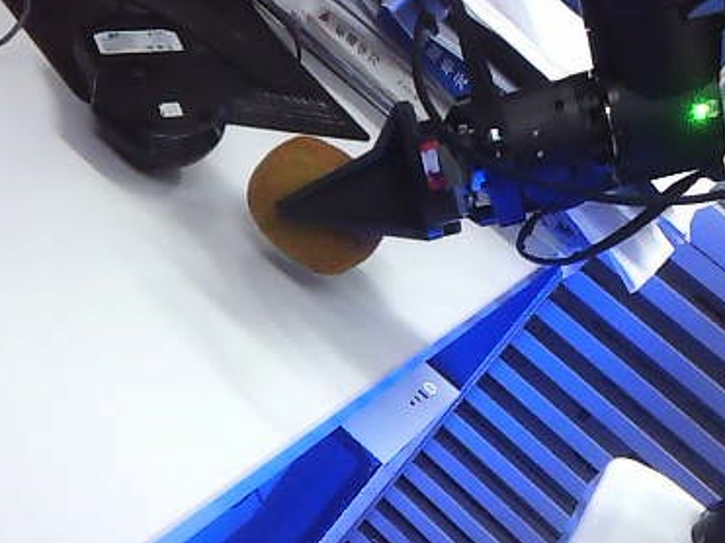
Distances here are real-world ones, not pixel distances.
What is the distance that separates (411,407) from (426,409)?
0.027 m

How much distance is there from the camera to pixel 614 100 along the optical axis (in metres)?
0.375

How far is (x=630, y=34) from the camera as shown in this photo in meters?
0.365

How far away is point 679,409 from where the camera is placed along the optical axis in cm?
99.6

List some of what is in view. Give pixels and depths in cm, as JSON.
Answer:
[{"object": "mouse", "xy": [155, 122], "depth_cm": 44.5}, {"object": "kiwi", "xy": [305, 221], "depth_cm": 41.8}]

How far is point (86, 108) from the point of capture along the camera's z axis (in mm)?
491

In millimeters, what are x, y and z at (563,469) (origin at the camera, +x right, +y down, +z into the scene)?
(249, 245, 1076)

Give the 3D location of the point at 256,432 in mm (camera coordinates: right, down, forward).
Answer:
(-44, 67, 367)

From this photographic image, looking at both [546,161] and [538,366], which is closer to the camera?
[546,161]

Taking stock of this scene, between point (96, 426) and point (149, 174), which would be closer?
point (96, 426)

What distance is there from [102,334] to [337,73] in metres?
0.456

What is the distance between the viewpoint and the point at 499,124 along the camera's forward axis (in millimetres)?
384

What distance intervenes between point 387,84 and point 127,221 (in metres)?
0.365

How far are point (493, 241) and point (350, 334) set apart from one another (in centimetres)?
24.3

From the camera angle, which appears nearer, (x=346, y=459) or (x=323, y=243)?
(x=323, y=243)

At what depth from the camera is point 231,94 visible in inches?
24.08

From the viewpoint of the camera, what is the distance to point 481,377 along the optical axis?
3.593 feet

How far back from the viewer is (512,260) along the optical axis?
674 mm
